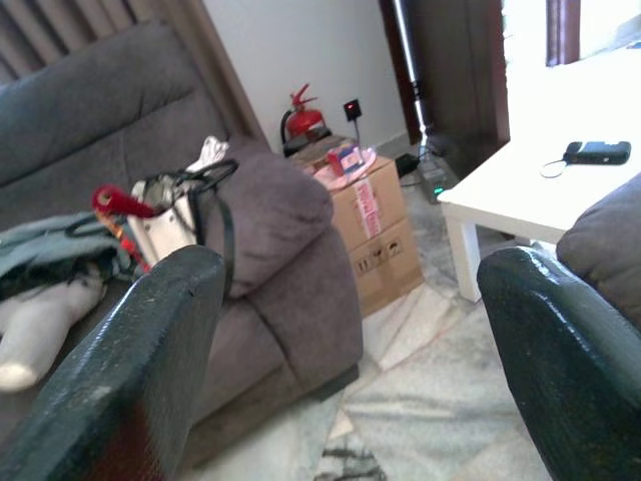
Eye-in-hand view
camera to the spot at pixel 99,201 distance pls

58.7 cm

camera to the spot at pixel 517,303 distance pls

8.2 cm

camera to the spot at pixel 366,278 distance pls

112.5 cm

camera to the spot at pixel 380,319 distance pls

117.0 cm

camera to the spot at pixel 477,182 distance pls

96.7 cm

camera to the spot at pixel 563,174 distance pls

87.7 cm

Estimate depth: the spot at pixel 288,377.

91.0 cm

